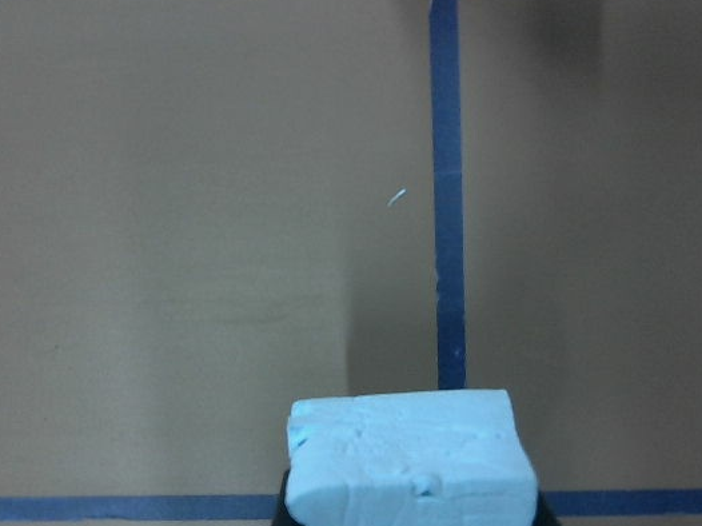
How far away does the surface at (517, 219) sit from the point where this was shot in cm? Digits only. 21.7
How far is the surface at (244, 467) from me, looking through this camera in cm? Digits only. 23.2
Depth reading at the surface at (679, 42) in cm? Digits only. 20.8
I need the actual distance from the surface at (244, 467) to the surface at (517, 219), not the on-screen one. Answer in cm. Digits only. 13.6
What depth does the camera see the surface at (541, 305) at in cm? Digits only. 21.9
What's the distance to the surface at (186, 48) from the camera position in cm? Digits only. 21.9
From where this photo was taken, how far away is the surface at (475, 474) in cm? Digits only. 13.4
